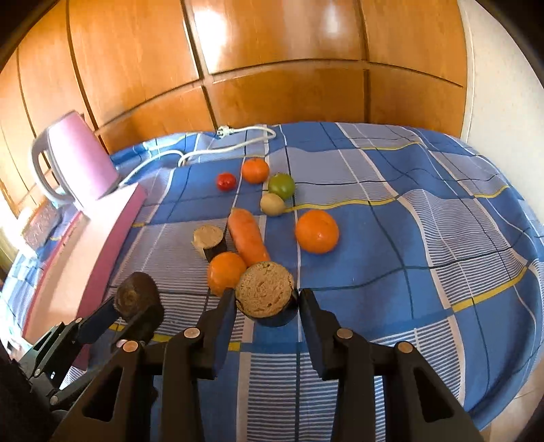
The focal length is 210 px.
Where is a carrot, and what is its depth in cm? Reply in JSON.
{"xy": [244, 231], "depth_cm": 19.4}
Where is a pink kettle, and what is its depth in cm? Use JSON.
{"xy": [99, 175], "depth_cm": 34.3}
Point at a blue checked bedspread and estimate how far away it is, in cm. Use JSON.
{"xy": [435, 263], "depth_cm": 15.2}
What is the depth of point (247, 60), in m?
0.346
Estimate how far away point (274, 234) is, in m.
0.219
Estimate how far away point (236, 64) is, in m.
0.352
